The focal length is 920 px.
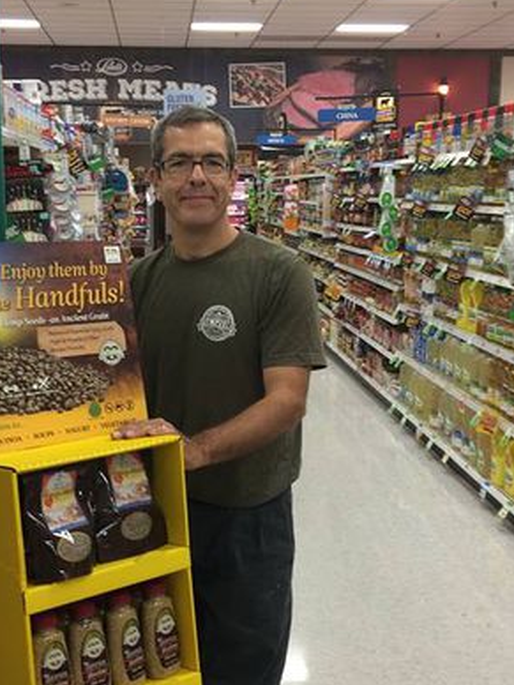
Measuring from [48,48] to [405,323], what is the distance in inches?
425

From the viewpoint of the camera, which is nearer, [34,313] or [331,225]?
[34,313]

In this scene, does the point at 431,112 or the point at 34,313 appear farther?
the point at 431,112

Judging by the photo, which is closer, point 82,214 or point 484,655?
point 484,655

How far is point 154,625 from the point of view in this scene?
1731 millimetres

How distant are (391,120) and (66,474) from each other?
7692mm

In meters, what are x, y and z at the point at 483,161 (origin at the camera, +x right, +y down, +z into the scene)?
(1.28, -1.02, 5.32)

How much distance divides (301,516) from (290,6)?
954 cm

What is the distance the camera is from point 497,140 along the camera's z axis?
16.1ft

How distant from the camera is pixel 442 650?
360 cm

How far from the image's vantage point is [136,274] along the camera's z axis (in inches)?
92.0

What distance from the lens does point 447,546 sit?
15.5 feet

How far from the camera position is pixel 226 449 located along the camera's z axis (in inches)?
75.6

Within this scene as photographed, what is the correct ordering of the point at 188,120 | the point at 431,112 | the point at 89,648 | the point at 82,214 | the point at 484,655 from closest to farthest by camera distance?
the point at 89,648 → the point at 188,120 → the point at 484,655 → the point at 82,214 → the point at 431,112

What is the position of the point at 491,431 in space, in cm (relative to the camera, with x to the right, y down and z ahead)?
(134, 51, 530)

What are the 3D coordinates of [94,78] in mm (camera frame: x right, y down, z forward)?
(-2856, -4622, 16280)

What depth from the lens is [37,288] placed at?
1676 mm

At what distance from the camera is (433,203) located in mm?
6694

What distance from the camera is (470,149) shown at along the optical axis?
559 cm

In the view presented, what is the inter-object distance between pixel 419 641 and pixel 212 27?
12411 mm

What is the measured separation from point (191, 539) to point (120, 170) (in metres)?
8.78

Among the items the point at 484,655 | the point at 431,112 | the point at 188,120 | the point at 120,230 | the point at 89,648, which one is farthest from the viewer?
the point at 431,112

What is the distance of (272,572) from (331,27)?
13563mm
